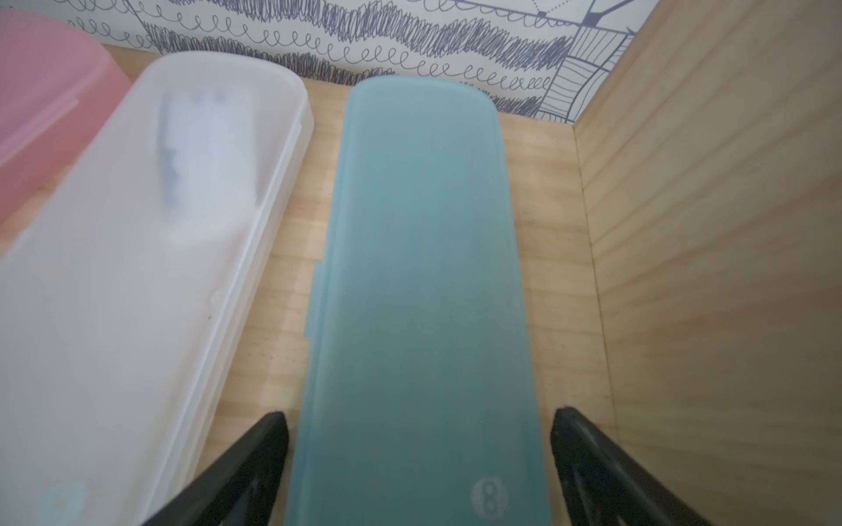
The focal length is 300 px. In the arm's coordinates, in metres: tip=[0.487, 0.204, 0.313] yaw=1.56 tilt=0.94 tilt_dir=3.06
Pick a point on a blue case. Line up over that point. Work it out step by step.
Blue case: pixel (424, 274)
Spot straight below the gripper: (418, 425)
Error right in the picture ≈ 0.001 m
Error up in the picture ≈ 0.047 m
Picture right, in the arm's axes = (cos(yaw), sin(yaw)) = (cos(1.56), sin(1.56)) = (0.011, 1.000)
Picture up, in the arm's axes = (-sin(yaw), cos(yaw)) = (-1.000, 0.011)
Move = error right × picture right + error up × picture up = 0.001 × (0.011, 1.000) + 0.047 × (-1.000, 0.011) = (-0.047, 0.002) m
Goal = tip + move = (0.487, 0.204) + (-0.047, 0.002) = (0.440, 0.206) m
Distance to move = √((-0.047)² + 0.002²) = 0.047 m
Lined up before moving (within 0.02 m)? 0.047 ≥ 0.02, so no
